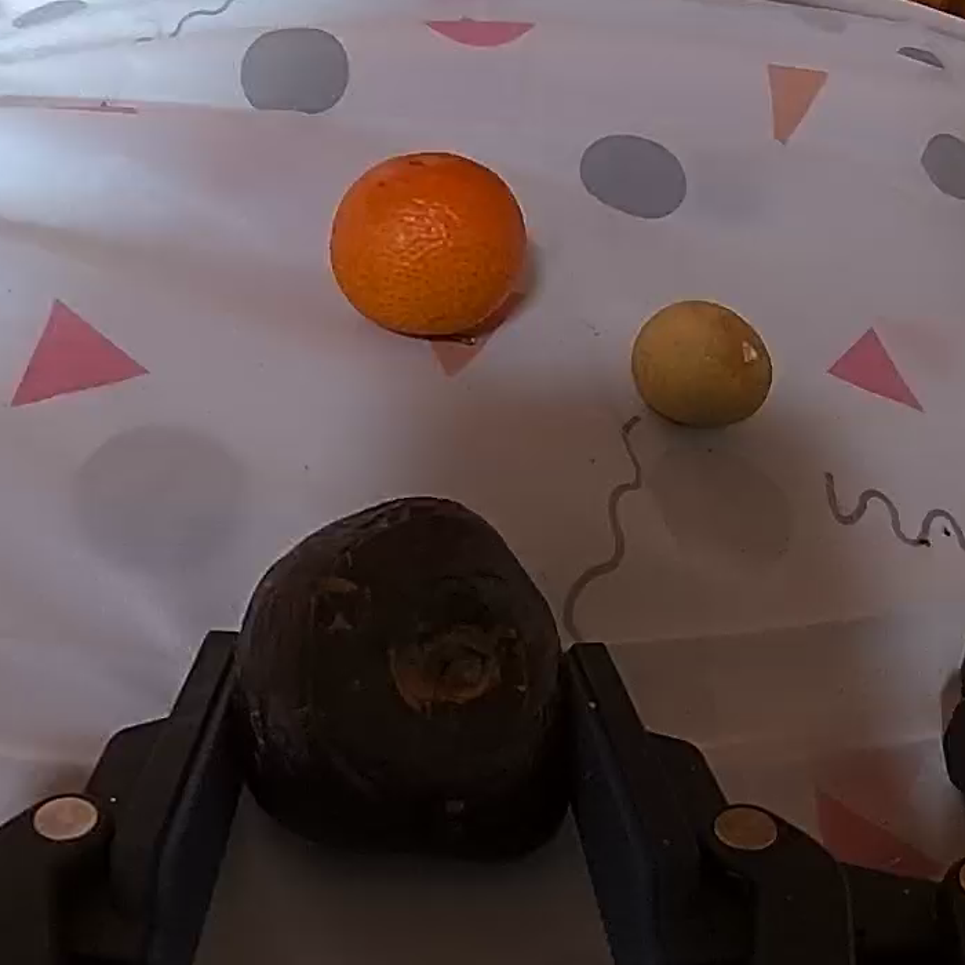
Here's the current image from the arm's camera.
Suppose the orange at pixel [426, 243] and the dark round fruit at pixel [403, 663] were shifted, keeping their distances from the camera, so it looked straight through both. Which would be at the back, the dark round fruit at pixel [403, 663] or the orange at pixel [426, 243]?
A: the dark round fruit
B: the orange
B: the orange
A robot reported the dark round fruit at pixel [403, 663] as the more distant object compared with the orange at pixel [426, 243]. Was that report accurate?
A: yes
B: no
B: no
